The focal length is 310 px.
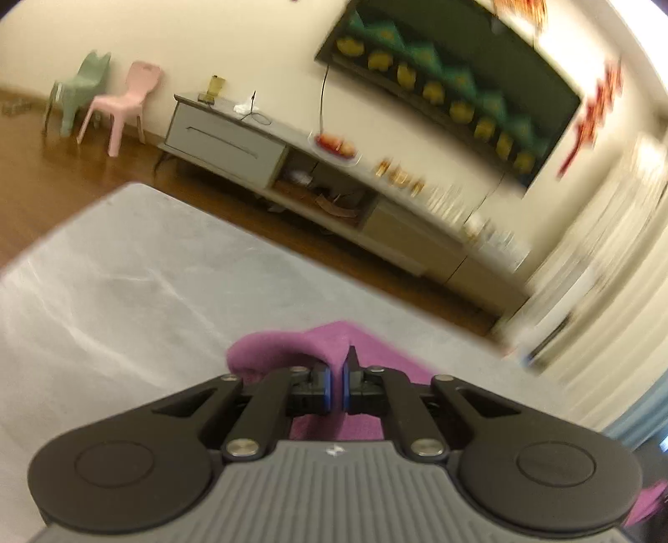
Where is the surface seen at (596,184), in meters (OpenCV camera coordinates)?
(1.993, -0.776, 1.728)

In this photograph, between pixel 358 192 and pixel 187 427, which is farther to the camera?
pixel 358 192

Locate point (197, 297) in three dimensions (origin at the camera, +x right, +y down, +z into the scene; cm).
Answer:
(-18.5, 1.6, 38.6)

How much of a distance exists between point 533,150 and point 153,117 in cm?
247.4

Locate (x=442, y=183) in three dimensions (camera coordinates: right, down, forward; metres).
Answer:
(0.664, -0.648, 1.864)

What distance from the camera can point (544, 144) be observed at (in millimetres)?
1567

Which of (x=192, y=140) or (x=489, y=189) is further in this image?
(x=489, y=189)

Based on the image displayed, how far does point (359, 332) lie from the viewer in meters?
0.486

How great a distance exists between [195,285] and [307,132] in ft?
5.206

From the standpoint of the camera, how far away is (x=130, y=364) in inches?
10.45

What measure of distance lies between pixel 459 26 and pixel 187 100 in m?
1.515

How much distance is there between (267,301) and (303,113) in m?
1.567

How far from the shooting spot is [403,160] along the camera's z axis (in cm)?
179.5

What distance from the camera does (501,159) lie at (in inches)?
66.08

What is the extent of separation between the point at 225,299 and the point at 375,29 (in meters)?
1.660

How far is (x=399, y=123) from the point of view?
1.660 meters

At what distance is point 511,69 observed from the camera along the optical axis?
51.56 inches

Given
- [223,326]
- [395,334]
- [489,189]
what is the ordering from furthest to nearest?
[489,189] > [395,334] > [223,326]

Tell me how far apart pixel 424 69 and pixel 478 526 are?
1881 mm

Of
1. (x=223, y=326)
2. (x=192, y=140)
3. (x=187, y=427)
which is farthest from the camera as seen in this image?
(x=192, y=140)

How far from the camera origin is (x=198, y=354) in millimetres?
324

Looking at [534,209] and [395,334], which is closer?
[395,334]

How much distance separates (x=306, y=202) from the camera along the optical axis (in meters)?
1.638
